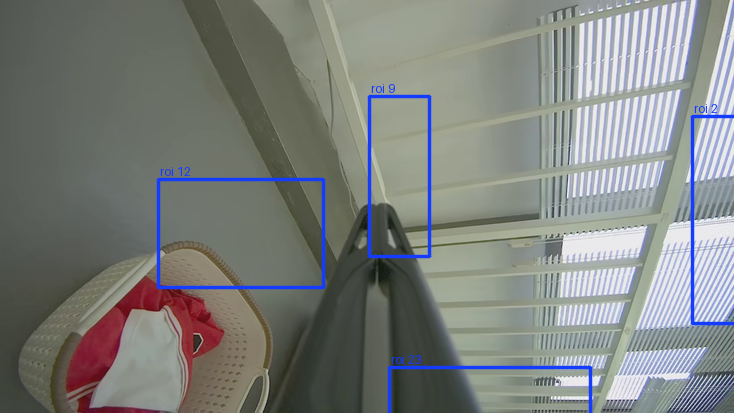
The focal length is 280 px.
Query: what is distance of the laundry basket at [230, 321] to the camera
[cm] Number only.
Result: 48.2
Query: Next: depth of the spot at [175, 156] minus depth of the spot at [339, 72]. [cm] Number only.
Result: -20.9
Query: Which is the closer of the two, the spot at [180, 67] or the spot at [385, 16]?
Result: spot at [180, 67]
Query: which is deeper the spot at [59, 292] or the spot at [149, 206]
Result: spot at [149, 206]
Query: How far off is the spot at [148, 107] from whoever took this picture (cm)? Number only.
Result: 46.9
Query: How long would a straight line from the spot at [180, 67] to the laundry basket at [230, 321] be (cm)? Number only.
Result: 49.5
